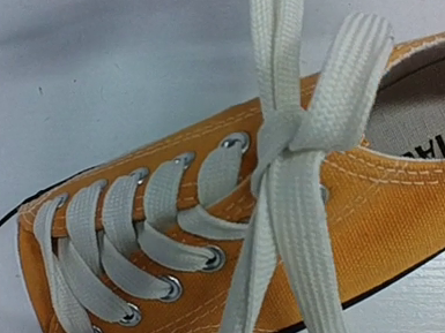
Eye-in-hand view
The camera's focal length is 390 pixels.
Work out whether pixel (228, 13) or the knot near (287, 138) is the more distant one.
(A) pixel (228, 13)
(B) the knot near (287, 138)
(A) pixel (228, 13)
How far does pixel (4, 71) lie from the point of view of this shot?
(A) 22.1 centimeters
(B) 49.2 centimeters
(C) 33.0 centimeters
(A) 22.1 centimeters
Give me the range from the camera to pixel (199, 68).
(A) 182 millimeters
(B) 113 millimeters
(A) 182 millimeters
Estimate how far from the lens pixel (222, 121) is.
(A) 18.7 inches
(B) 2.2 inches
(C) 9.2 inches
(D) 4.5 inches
(D) 4.5 inches
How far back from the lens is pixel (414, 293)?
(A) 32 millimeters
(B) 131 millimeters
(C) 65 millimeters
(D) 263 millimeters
(B) 131 millimeters
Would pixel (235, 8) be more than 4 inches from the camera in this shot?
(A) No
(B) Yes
(B) Yes
